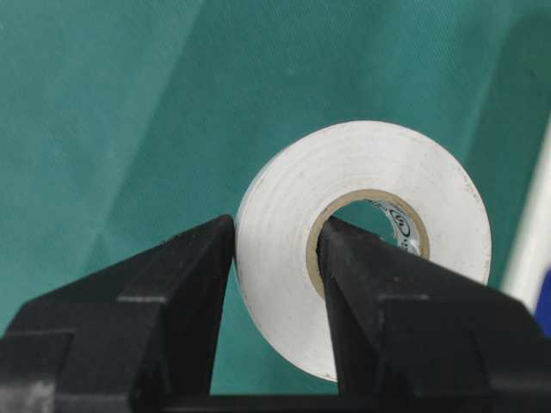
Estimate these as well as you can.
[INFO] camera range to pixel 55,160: 0.21 m.
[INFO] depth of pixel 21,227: 0.20 m.
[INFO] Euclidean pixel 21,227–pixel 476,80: 0.20 m.
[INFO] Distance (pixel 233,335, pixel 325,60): 0.12 m.
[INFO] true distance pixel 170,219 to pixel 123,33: 0.07 m.
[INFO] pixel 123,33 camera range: 0.22 m.
